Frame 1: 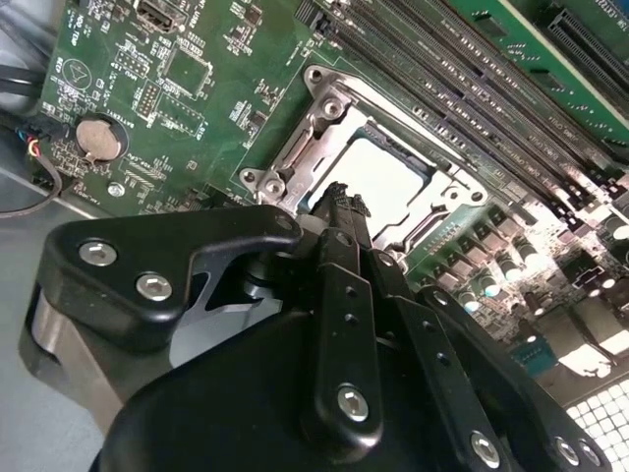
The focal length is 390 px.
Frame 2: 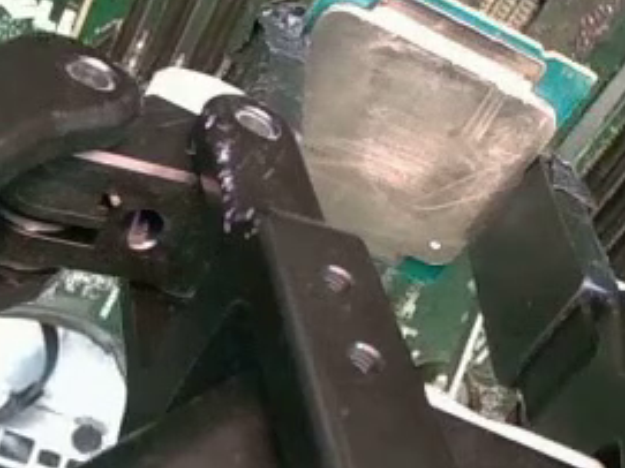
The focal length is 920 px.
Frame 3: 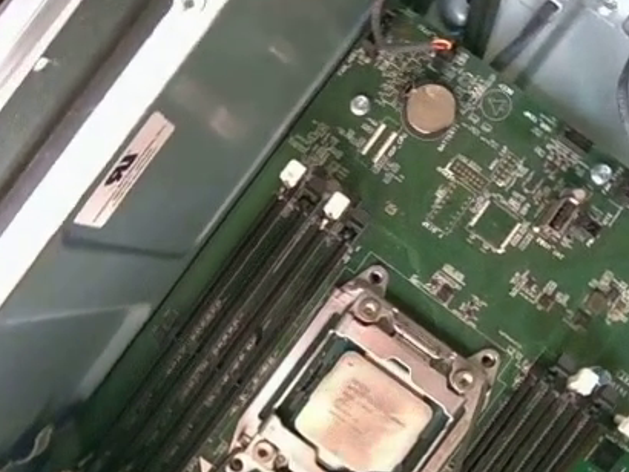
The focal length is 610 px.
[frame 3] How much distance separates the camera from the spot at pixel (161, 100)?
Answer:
4.0 in
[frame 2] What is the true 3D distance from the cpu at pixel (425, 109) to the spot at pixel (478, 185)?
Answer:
0.7 in
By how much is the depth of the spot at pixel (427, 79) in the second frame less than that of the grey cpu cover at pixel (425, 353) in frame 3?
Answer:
3.8 in
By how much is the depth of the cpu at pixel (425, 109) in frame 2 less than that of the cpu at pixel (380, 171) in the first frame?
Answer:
1.2 in
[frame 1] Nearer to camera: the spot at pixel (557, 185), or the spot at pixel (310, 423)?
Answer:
The spot at pixel (310, 423)
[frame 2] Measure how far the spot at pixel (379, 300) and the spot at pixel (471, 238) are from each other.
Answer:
2.9 in
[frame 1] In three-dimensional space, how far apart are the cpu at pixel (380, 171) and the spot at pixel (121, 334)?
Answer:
5.2 in
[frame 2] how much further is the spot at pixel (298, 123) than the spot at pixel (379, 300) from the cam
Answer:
1.3 in
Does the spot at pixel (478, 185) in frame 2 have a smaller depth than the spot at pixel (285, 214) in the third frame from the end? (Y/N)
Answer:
N
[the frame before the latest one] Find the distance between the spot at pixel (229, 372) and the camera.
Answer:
3.5 in
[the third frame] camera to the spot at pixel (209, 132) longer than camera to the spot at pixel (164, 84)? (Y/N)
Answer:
Y
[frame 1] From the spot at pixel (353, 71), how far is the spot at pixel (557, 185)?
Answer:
4.2 in
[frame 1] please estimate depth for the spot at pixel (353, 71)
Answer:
6.2 in
